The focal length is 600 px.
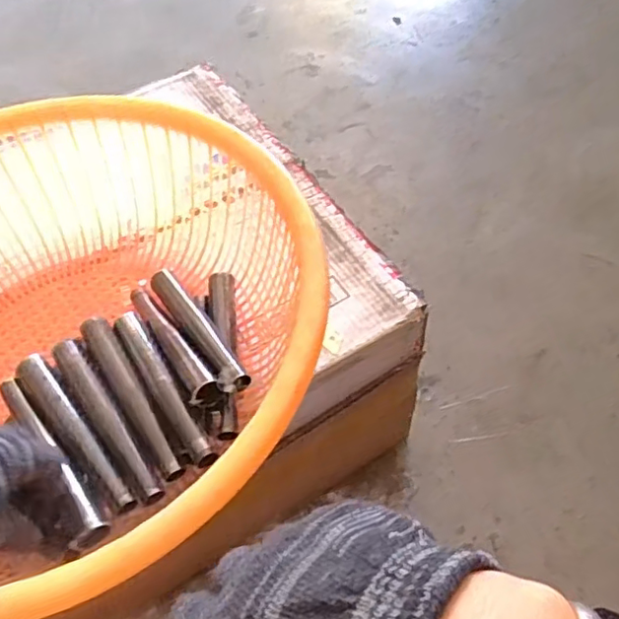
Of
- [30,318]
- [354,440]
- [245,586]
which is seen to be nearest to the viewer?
[245,586]

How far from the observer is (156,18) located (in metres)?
1.293

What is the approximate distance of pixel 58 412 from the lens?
0.440 metres

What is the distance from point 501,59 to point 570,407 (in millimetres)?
692

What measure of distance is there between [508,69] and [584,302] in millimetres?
507

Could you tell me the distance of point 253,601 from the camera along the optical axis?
21.4 cm

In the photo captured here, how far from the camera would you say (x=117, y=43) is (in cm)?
126.3

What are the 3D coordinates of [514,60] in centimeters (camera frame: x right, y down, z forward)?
(38.0, -46.2, 111.7)

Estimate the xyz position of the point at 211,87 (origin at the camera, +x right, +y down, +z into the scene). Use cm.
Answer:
(-11.6, -26.2, 70.9)

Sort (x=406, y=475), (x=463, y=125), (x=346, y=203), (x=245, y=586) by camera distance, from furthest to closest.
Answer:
1. (x=463, y=125)
2. (x=346, y=203)
3. (x=406, y=475)
4. (x=245, y=586)

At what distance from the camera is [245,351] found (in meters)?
0.512

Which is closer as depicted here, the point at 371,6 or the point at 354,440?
the point at 354,440

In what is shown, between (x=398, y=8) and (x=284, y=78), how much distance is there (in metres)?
0.343

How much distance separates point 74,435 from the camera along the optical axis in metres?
0.431

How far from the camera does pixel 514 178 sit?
0.931 metres

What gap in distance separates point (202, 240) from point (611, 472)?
55.7 cm

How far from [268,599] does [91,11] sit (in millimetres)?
1396

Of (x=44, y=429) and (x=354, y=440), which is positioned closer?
(x=44, y=429)

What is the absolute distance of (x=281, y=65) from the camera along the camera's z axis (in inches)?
46.51

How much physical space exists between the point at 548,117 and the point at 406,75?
0.302 metres

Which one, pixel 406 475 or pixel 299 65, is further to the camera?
pixel 299 65

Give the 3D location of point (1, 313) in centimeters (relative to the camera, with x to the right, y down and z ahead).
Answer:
(-28.0, 0.4, 54.7)

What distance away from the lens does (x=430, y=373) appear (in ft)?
2.657
